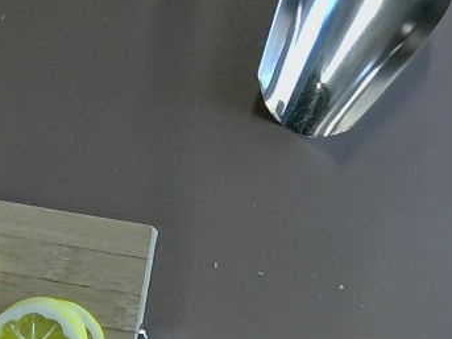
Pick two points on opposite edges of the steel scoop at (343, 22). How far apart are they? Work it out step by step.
Actual size ~ 8.9 cm
Edge pixels: (279, 2), (419, 47)
Apparent size = sqrt((419 - 279)**2 + (47 - 2)**2) = 147 px
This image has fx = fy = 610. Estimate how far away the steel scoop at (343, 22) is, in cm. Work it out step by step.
Distance from the camera = focal length * actual size / apparent size = 610 * 8.9 / 147 = 36.9 cm
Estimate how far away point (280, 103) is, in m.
0.379
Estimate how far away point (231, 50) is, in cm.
39.3
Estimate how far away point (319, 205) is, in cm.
38.9
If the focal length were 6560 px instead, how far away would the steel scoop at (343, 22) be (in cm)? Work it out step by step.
Distance from the camera = focal length * actual size / apparent size = 6560 * 8.9 / 147 = 397.2 cm
